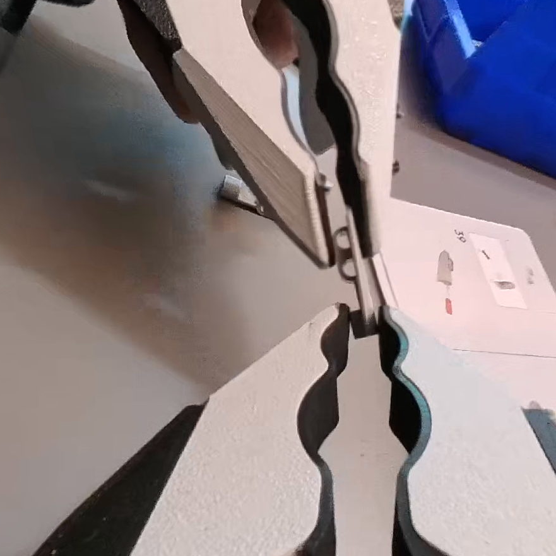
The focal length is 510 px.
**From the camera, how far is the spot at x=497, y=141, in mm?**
368 millimetres

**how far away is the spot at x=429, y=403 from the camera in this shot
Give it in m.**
0.089 metres

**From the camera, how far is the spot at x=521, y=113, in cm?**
34.9 centimetres

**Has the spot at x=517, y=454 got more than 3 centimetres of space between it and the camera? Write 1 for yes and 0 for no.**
1

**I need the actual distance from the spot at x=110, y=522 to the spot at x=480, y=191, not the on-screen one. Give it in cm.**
32.1 centimetres

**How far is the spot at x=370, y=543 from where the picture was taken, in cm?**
15.8 centimetres

